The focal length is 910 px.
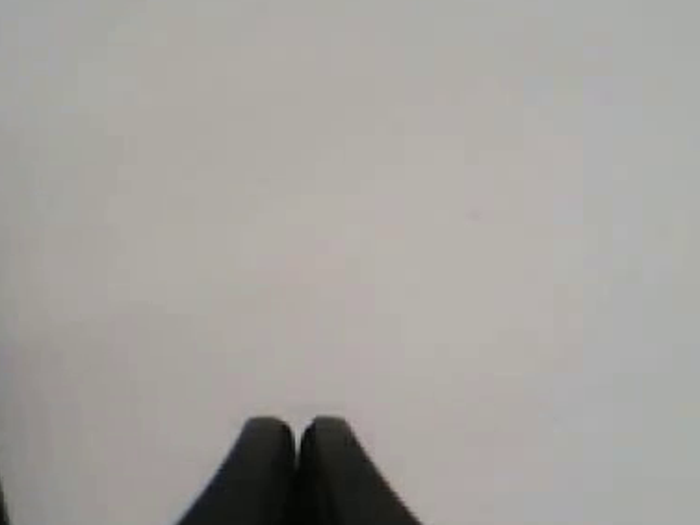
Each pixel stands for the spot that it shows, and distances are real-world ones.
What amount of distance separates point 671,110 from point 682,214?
0.140 ft

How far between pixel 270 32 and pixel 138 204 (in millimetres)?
80

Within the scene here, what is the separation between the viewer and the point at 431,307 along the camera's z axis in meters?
0.284

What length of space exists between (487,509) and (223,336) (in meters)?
0.090

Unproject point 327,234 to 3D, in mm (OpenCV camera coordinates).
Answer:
(-7, -9, 284)

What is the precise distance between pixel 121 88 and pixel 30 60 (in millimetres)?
29

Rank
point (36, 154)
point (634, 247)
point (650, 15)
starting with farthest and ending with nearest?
point (650, 15) > point (634, 247) > point (36, 154)

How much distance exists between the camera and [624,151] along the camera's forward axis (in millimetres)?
330

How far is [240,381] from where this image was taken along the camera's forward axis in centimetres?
25.7

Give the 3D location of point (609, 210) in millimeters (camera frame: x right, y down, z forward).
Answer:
(87, -18, 318)

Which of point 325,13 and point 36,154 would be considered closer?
point 36,154

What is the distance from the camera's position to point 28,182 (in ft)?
0.861

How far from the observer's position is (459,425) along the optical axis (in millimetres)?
271

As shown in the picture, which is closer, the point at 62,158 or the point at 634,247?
the point at 62,158

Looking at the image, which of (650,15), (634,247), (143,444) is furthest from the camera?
(650,15)

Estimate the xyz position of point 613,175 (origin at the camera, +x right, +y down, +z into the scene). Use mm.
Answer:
(90, -30, 325)

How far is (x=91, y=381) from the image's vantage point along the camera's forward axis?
24.5cm

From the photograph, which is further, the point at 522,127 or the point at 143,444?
the point at 522,127

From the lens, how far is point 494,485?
0.875 ft

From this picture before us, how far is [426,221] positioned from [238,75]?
0.078 m

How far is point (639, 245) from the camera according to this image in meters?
0.315

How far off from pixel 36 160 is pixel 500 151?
0.498 feet

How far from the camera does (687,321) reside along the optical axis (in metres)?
0.309
